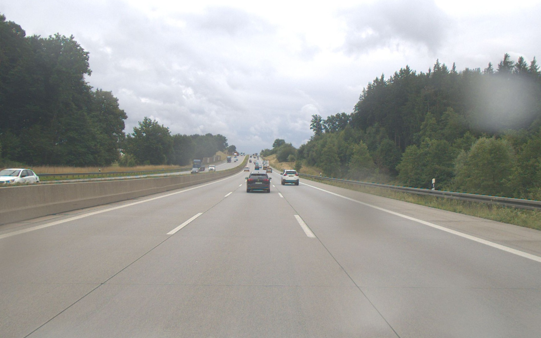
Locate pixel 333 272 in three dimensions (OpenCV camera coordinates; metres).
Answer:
(0.98, 1.54, 7.63)

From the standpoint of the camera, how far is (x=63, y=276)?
23.0 feet

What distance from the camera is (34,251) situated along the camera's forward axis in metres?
9.16

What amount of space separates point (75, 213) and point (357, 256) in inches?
451

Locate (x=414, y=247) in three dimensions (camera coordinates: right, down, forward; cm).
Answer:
(303, 158, 1031)

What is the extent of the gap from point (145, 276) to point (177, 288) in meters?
0.86

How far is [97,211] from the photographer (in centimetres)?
1778

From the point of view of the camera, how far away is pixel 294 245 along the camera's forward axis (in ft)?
34.4

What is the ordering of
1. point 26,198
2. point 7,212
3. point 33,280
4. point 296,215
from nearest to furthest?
1. point 33,280
2. point 7,212
3. point 26,198
4. point 296,215

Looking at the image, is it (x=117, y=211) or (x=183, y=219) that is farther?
(x=117, y=211)

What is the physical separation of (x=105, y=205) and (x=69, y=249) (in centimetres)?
1242

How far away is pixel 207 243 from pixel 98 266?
10.2 ft

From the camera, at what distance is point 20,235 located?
11422mm

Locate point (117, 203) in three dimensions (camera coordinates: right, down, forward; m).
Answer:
(-7.16, 1.54, 22.84)

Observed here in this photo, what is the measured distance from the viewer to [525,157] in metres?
48.5

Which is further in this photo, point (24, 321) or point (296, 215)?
point (296, 215)

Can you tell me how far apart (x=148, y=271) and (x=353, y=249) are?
4320 millimetres

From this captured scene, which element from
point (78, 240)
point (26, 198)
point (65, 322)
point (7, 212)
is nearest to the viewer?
point (65, 322)

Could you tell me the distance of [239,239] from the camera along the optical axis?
1131 centimetres

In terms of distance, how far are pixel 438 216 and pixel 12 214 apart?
14039mm

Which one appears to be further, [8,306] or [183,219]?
[183,219]

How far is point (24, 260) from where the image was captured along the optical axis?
328 inches

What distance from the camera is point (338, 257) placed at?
896cm
